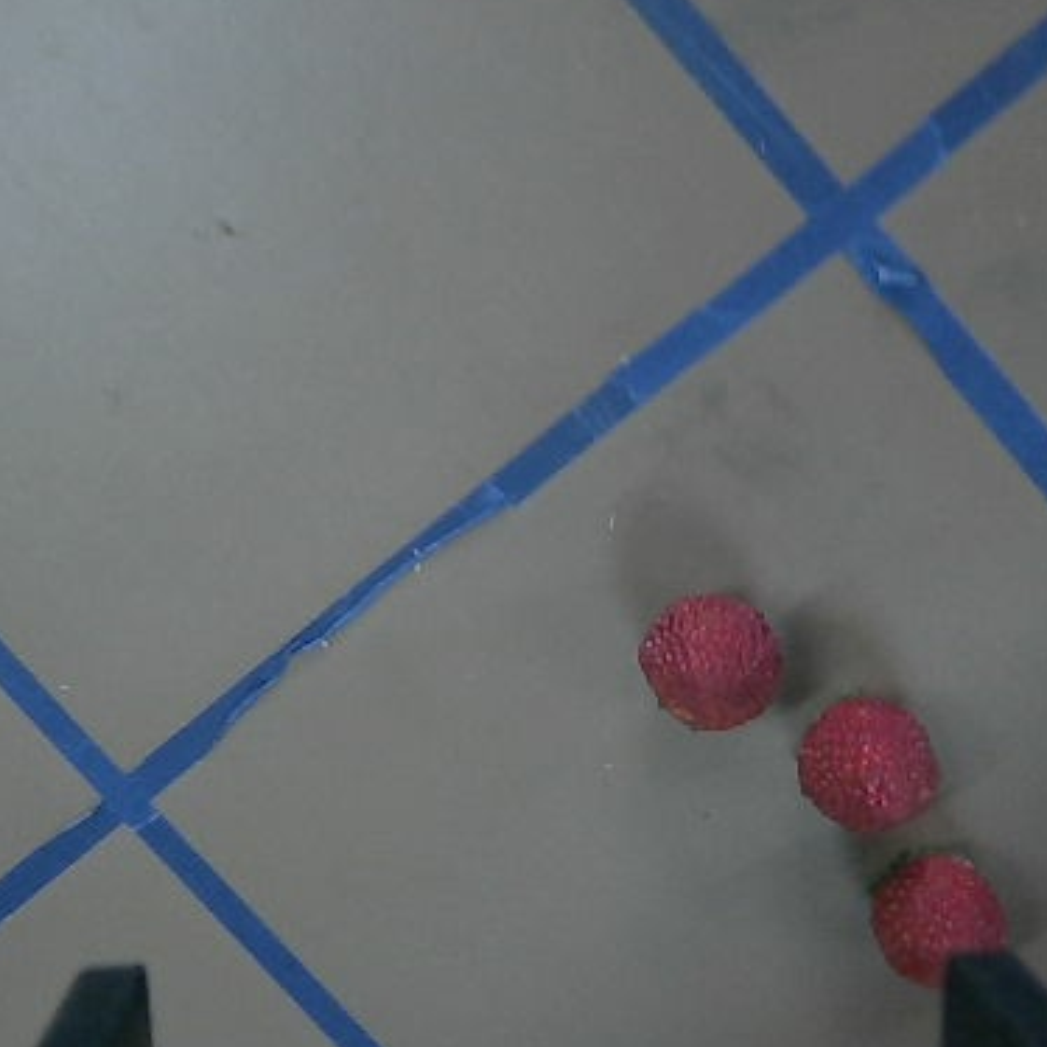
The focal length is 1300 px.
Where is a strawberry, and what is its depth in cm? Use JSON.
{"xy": [712, 664], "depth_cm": 29.1}
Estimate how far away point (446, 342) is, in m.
0.314
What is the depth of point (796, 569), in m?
0.316
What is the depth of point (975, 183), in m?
0.288
